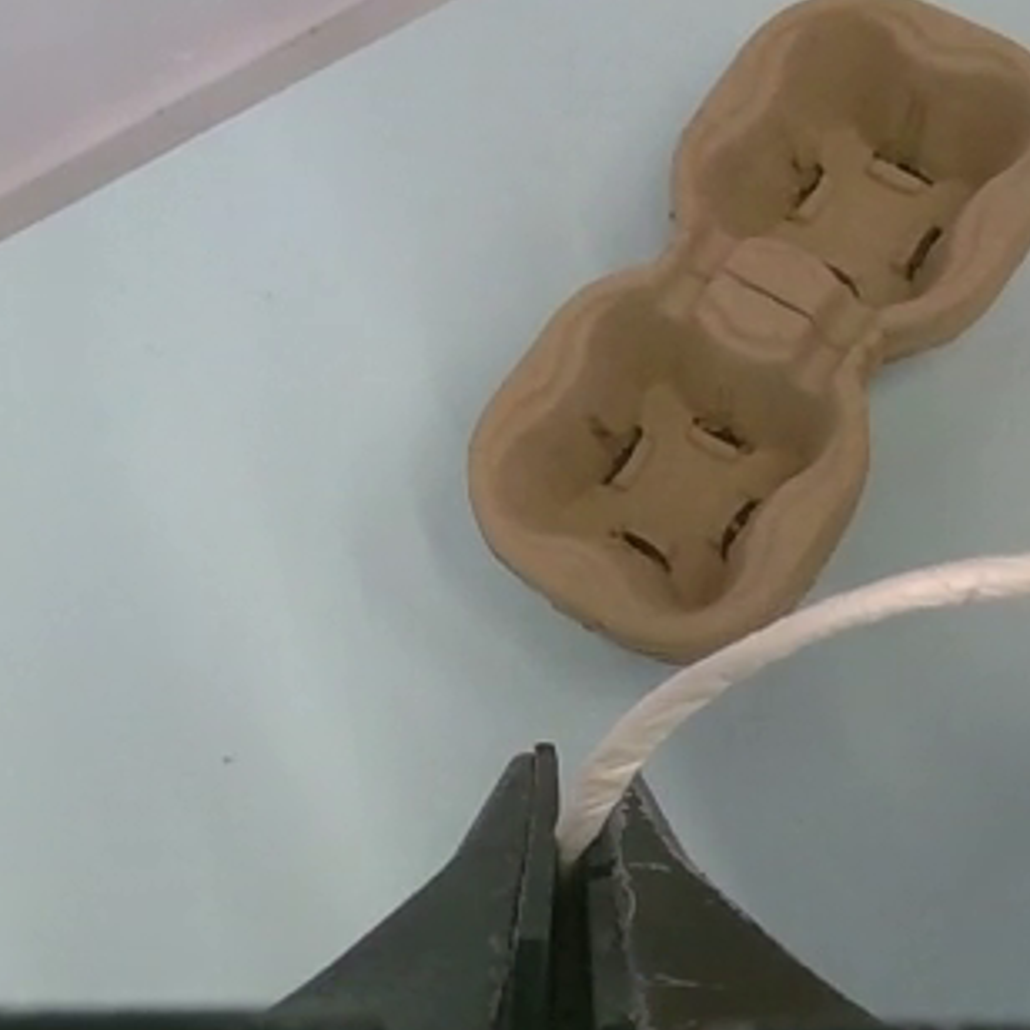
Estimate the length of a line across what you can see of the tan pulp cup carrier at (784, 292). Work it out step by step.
Real size ≈ 21.2 cm
Opposite edges: (570, 614), (965, 22)
Apparent size = √((965 − 570)² + (614 − 22)²) = 712 px
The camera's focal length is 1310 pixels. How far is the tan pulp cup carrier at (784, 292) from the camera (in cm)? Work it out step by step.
Distance from the camera = focal length × real size / apparent size = 1310 × 21.2 / 712 = 39.0 cm
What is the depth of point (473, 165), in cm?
48.2
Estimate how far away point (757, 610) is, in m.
0.358
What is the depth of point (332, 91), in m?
0.502
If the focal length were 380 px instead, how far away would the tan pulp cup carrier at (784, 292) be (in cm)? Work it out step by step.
Distance from the camera = focal length × real size / apparent size = 380 × 21.2 / 712 = 11.3 cm
